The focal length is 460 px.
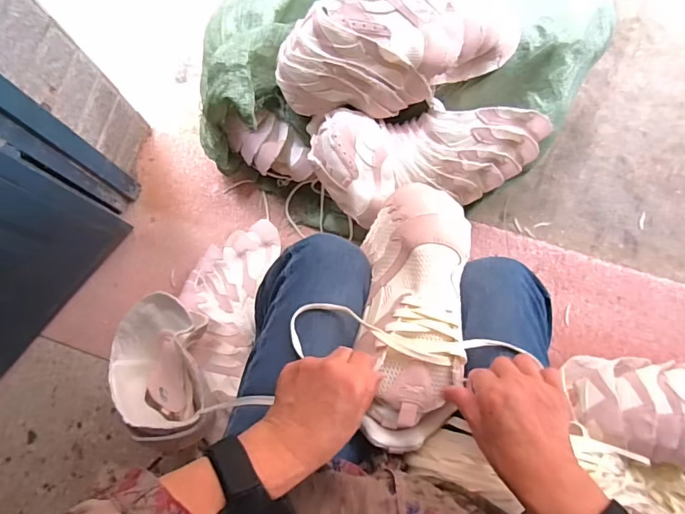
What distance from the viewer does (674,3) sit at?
44.34 inches

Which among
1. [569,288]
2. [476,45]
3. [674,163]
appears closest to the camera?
[476,45]

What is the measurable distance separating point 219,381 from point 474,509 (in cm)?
44.6

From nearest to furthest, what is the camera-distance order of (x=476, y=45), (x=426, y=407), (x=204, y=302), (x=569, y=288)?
(x=426, y=407) → (x=476, y=45) → (x=204, y=302) → (x=569, y=288)

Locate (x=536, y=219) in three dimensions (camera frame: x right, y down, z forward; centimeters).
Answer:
(41.2, -8.0, 96.0)

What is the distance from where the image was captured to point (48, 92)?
0.730 metres

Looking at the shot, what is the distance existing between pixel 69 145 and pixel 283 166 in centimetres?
36.1

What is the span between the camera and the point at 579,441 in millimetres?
727

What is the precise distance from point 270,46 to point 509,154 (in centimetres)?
45.6

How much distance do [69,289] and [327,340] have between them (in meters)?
0.690

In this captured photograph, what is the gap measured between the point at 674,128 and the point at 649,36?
25.1 cm

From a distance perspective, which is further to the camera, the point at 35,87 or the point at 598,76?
the point at 598,76

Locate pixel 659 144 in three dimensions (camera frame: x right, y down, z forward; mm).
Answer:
(716, -254, 1020)

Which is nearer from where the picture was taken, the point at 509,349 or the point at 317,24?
the point at 509,349

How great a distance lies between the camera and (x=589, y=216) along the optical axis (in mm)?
962

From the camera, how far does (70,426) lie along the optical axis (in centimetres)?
88.4

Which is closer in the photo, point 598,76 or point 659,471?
point 659,471

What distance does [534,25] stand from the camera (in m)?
0.745

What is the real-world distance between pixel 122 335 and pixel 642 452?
0.821 metres

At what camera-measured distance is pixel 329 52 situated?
2.327ft

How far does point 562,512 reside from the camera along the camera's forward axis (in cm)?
31.1

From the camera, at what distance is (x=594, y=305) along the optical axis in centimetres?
90.4

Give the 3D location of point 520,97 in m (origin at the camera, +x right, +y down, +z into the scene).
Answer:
(0.317, -0.284, 0.809)
